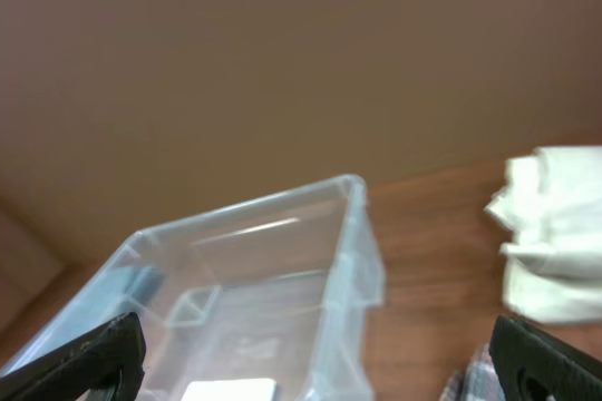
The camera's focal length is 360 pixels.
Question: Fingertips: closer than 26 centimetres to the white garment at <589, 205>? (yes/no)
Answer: No.

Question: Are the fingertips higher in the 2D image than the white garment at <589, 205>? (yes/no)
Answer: No.

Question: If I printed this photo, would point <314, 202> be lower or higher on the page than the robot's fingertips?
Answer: Higher.

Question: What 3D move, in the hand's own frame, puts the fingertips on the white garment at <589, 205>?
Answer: Right by 24.1 centimetres, down by 7.2 centimetres, forward by 23.0 centimetres.

